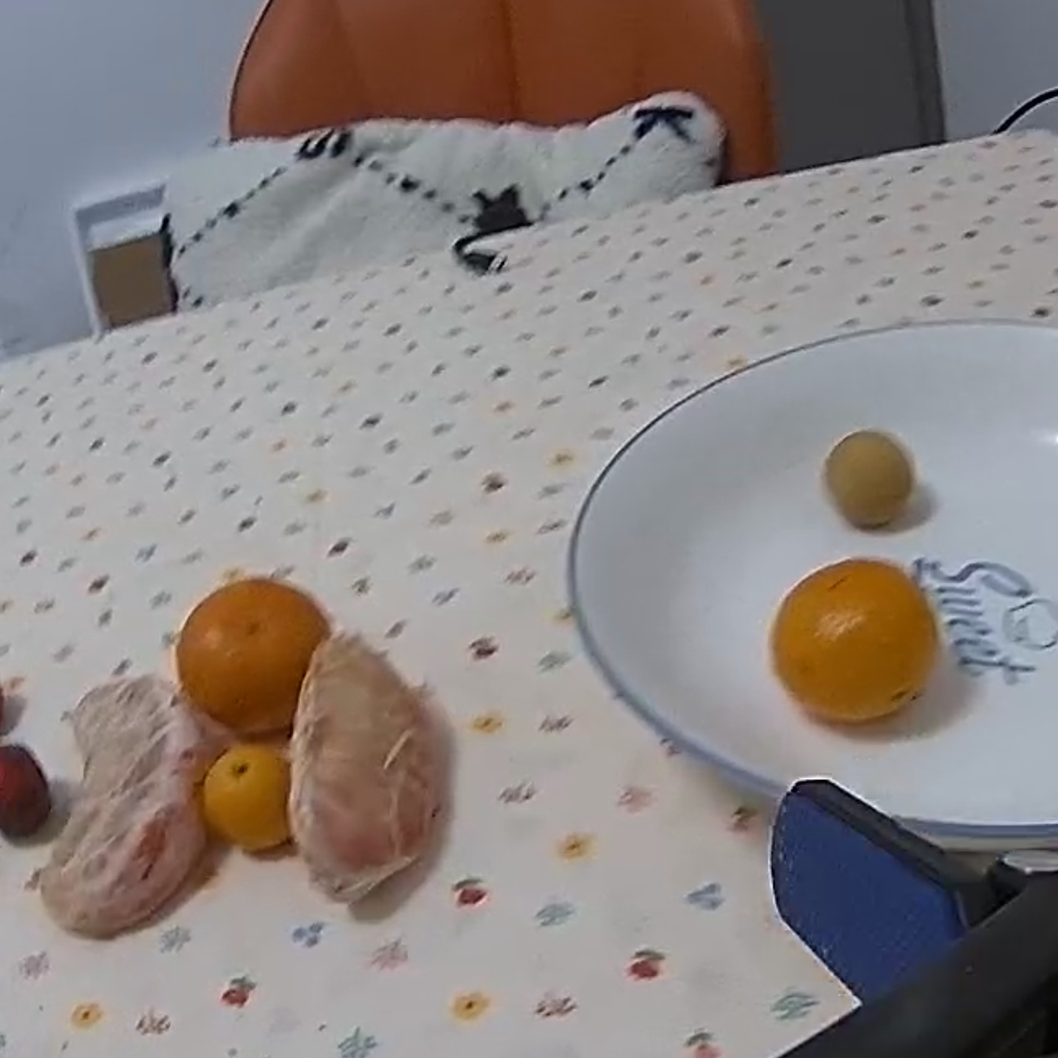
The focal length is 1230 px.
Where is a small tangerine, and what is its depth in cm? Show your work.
Location: (248, 796)
Edge pixels: (243, 742), (245, 852)
Apparent size = sqrt((245 - 243)**2 + (852 - 742)**2) = 110 px
Actual size ~ 2.7 cm
Depth = focal length * actual size / apparent size = 1230 * 2.7 / 110 = 30.2 cm
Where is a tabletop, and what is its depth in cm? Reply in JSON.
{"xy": [179, 461], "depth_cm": 49.9}
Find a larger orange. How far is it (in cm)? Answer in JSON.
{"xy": [253, 652], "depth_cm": 31.9}
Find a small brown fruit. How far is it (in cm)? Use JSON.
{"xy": [870, 477], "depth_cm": 32.4}
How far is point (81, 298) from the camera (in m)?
1.91
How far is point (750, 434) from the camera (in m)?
0.35
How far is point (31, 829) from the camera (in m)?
0.32
